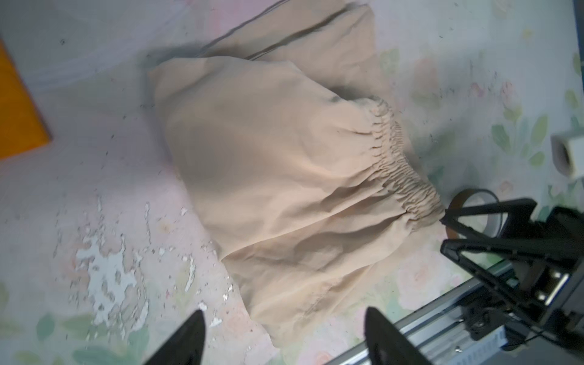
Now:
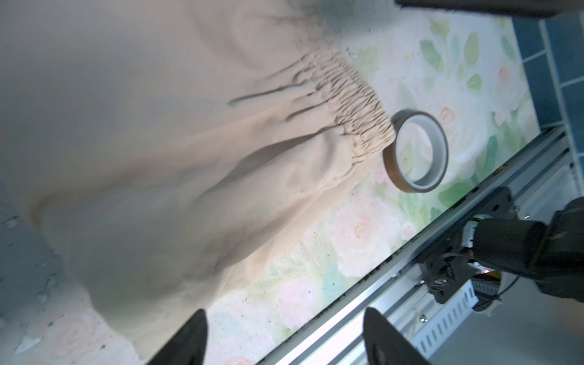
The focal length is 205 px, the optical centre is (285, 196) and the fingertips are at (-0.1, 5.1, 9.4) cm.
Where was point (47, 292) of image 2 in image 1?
[227, 294]
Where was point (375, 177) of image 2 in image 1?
[436, 236]
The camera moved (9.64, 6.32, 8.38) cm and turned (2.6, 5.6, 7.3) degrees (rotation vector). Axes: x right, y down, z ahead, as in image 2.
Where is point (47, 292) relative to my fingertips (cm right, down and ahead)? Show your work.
Same point in image 1: (227, 294)
Lens distortion: small
With the camera's turn undone = (227, 294) rotated by (-2.6, -5.6, -7.3) degrees = (217, 317)
Shift in x = 217 − 47 = 170 px
Pixels from centre = 217 − 285 = -68 px
Depth = (focal length × move right − pixels from centre × move ahead) ÷ shift = (205 × 9.64 − (-68) × 8.38) ÷ 170 = (1976.2 − (-569.84)) ÷ 170 = 2546.04 ÷ 170 = 15.0 cm
Right of the camera ≈ -17.5 cm
Down from the camera ≈ 6.5 cm
From the fingertips = (right, down, depth) − fingertips = (-17.5, 6.5, 15.0) − (-0.1, 5.1, 9.4) = (-17.4, 1.4, 5.6) cm
Between the fingers? no
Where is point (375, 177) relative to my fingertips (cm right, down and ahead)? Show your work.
Same point in image 1: (436, 236)
Lens distortion: small, but non-square pixels can throw off triangulation
Estimated depth ≈ 24.7 cm
Right of the camera = (x − centre x) × depth ÷ focal length = (375 − 285) × 24.7 ÷ 205 = 10.8 cm
Down from the camera = (y − centre y) × depth ÷ focal length = (177 − 196) × 24.7 ÷ 205 = -2.3 cm
From the fingertips = (right, down, depth) − fingertips = (10.8, -2.3, 24.7) − (-0.1, 5.1, 9.4) = (10.9, -7.4, 15.3) cm
Between the fingers? no
